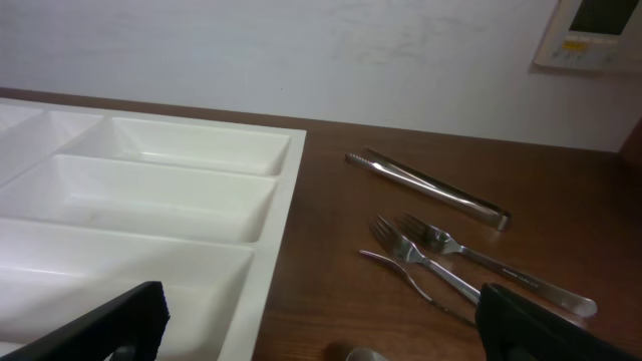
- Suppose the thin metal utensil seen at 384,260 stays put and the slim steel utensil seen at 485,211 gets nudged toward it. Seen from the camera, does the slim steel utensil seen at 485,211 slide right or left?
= left
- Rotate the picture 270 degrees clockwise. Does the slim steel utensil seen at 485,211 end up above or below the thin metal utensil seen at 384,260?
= above
